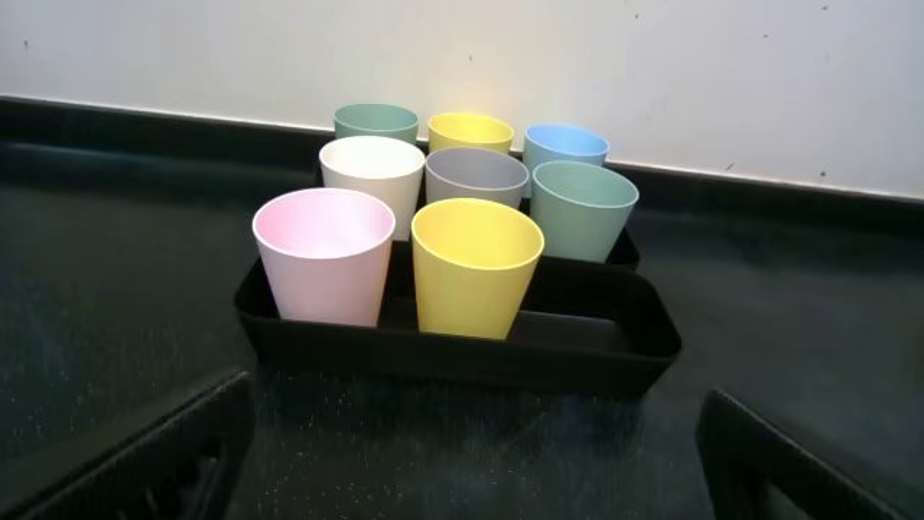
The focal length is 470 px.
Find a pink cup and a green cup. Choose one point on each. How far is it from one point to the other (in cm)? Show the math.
Pink cup: pixel (322, 226), depth ≈ 29.1 cm
Green cup: pixel (569, 207), depth ≈ 33.0 cm
Difference in the image plane ≈ 16.4 cm
Depth difference = 33.0 - 29.1 = 3.9 cm
Total distance = √(difference in the image plane² + depth difference²) = √(16.4² + 3.9²) = 16.9 cm
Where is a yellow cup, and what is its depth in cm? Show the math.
Position in the image: (480, 243)
Edges: (467, 336), (481, 199)
Apparent span = √((481 - 467)² + (336 - 199)²) = 138 px
Real span ≈ 8.6 cm
Depth = focal length × real span / apparent span = 470 × 8.6 / 138 = 29.3 cm
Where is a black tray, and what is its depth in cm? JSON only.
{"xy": [598, 318], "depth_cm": 35.1}
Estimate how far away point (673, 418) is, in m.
0.28
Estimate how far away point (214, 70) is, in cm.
47.6
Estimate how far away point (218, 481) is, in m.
0.09
